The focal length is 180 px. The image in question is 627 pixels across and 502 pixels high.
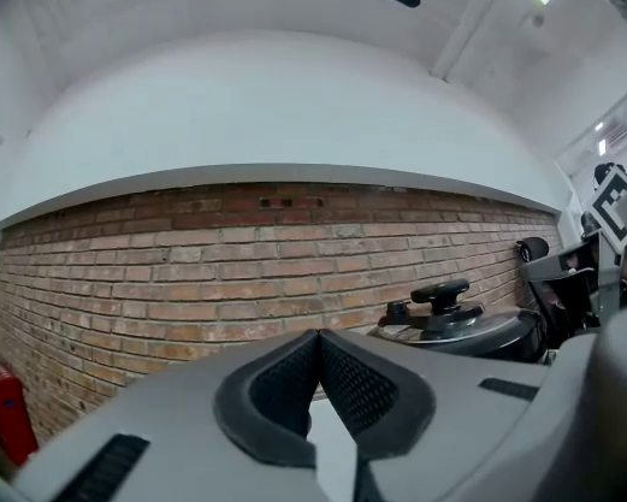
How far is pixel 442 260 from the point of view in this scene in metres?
0.649

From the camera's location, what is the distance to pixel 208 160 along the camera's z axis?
0.462 meters

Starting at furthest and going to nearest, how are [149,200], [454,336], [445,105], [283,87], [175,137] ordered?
[445,105] > [283,87] > [149,200] > [175,137] > [454,336]

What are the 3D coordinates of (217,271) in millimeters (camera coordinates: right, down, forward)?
(-294, 65, 521)

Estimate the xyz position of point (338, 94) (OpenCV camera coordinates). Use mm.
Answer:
(109, -686, 636)

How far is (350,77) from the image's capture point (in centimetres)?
70.9

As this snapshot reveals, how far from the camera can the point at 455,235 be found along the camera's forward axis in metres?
0.699

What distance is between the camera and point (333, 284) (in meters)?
0.560

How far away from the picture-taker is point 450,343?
17.7 centimetres

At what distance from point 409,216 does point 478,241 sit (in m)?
0.435

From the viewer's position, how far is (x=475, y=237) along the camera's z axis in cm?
72.1

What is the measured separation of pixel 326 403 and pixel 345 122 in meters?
0.918

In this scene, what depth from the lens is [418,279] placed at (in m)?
0.607

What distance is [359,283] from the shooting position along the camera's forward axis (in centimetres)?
57.3

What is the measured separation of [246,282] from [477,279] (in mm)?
945

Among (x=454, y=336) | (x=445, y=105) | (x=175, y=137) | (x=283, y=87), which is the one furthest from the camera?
(x=445, y=105)

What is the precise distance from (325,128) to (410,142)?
1.187 ft

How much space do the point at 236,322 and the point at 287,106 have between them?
29.97 inches

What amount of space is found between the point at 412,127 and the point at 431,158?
184 millimetres

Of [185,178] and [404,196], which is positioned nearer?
[185,178]

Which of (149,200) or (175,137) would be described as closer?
(175,137)

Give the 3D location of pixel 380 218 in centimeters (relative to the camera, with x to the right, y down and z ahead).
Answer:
(25.6, -12.2, 65.9)

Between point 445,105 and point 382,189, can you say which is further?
point 445,105
